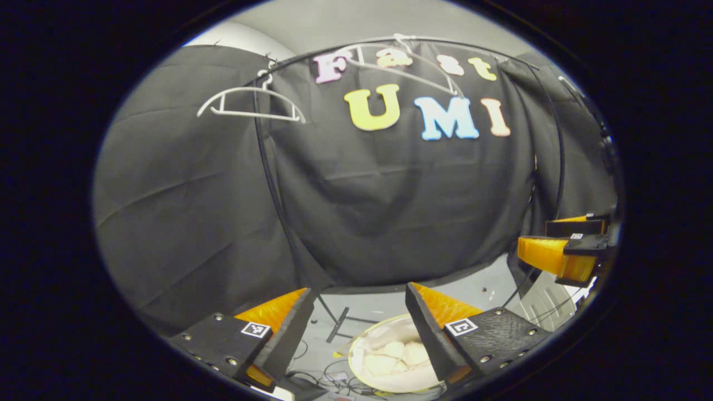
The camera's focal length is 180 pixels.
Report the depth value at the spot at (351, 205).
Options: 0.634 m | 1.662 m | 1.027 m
1.027 m
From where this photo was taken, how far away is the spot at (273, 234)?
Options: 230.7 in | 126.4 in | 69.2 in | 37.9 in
37.9 in
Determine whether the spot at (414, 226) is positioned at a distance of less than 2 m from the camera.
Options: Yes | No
Yes
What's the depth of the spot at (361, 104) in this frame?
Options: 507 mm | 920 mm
920 mm
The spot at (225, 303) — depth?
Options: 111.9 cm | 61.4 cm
61.4 cm
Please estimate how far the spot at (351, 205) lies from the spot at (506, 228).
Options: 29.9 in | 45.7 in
45.7 in
